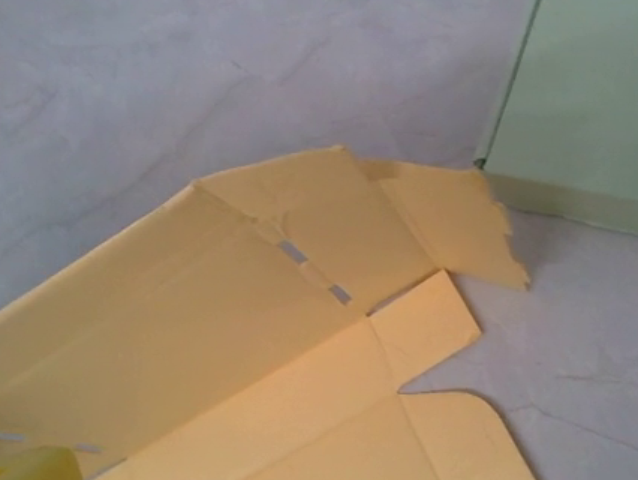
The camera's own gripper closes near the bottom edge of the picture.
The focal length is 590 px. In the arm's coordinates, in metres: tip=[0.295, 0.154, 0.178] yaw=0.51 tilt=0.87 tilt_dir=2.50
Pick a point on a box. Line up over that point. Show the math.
Box: pixel (297, 477)
Where the gripper would land: (557, 454)
Error right in the picture ≈ -0.122 m
Error up in the picture ≈ -0.010 m
Picture right, in the arm's axes = (cos(yaw), sin(yaw)) = (cos(0.51), sin(0.51)) = (0.873, 0.488)
Picture up, in the arm's axes = (-sin(yaw), cos(yaw)) = (-0.488, 0.873)
Move = error right * picture right + error up * picture up = -0.122 * (0.873, 0.488) + (-0.010) * (-0.488, 0.873) = (-0.102, -0.068) m
Goal = tip + move = (0.295, 0.154) + (-0.102, -0.068) = (0.193, 0.086) m
Distance to move = sqrt((-0.102)^2 + (-0.068)^2) = 0.123 m
Already lined up (within 0.02 m)? 0.123 >= 0.02, so no
